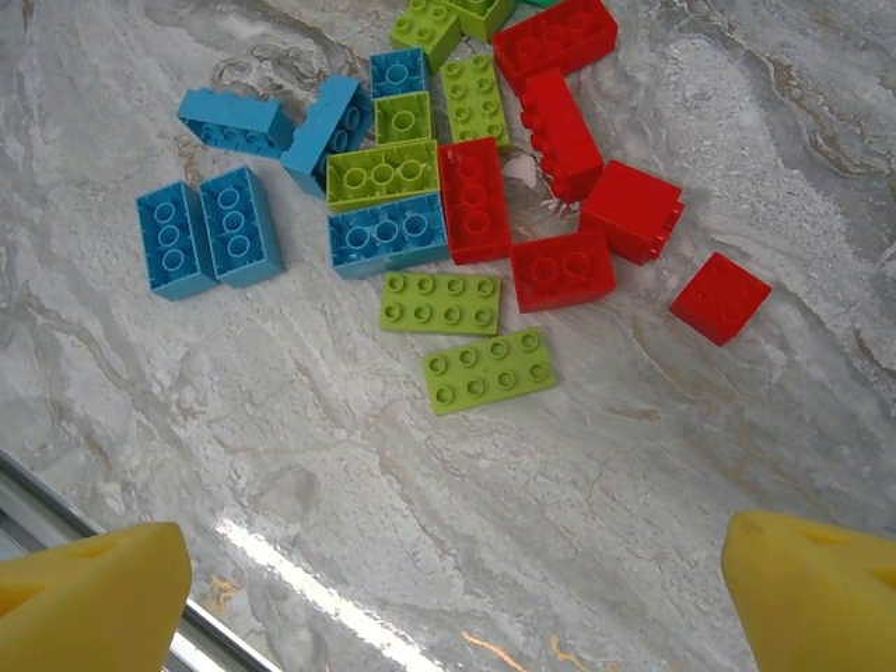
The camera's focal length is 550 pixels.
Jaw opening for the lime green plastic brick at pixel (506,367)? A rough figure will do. around 0.03 m
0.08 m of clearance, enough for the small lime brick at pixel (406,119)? yes
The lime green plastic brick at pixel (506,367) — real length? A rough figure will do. around 0.06 m
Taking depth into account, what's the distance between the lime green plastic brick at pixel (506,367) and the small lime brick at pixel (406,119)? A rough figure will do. around 0.15 m
